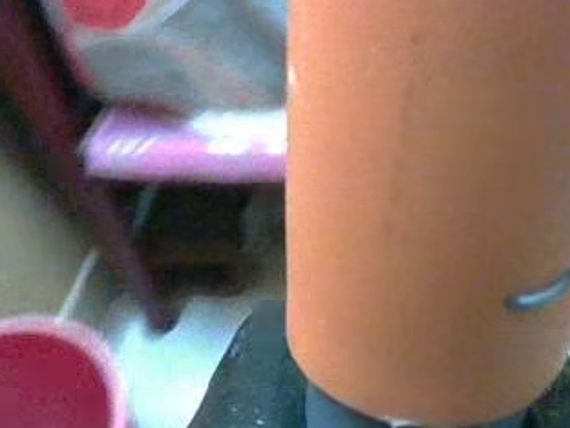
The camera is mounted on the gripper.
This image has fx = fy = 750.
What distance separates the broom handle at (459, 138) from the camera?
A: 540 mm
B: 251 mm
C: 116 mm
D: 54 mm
D
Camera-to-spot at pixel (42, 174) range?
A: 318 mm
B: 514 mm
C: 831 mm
C
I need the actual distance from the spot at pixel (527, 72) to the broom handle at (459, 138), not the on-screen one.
6 mm
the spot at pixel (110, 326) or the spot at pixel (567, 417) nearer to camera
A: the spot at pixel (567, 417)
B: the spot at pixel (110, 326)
A
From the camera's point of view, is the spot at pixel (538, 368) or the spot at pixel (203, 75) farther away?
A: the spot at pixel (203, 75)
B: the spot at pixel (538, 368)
A
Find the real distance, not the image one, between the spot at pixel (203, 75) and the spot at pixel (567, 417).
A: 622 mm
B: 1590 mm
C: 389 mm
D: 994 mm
A
